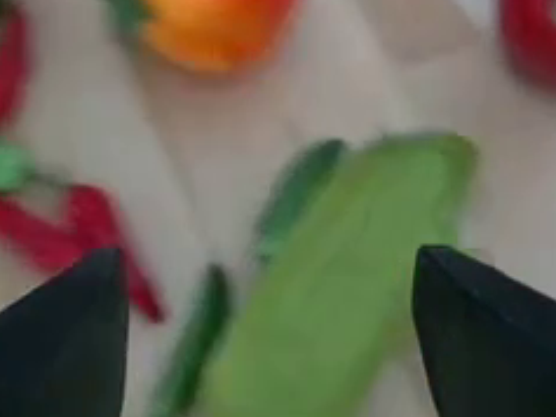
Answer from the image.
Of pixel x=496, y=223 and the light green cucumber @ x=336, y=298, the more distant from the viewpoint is pixel x=496, y=223.
